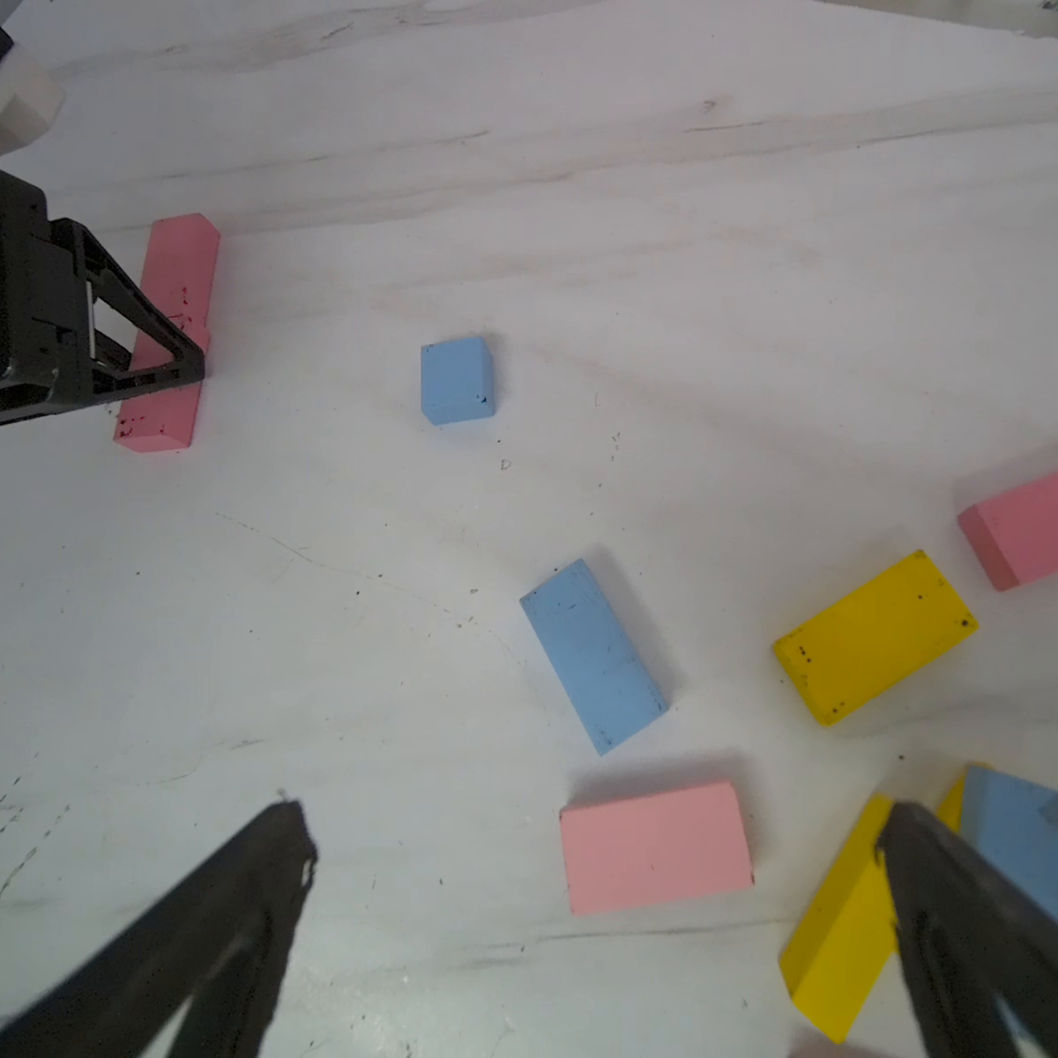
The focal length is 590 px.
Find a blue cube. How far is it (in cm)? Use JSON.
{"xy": [455, 381], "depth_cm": 25.8}
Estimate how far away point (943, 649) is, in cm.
19.8
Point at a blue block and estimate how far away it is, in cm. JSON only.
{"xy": [1030, 845], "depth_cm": 16.6}
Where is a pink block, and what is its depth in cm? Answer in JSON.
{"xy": [657, 847], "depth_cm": 19.4}
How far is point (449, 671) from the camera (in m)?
0.236
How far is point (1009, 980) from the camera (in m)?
0.069
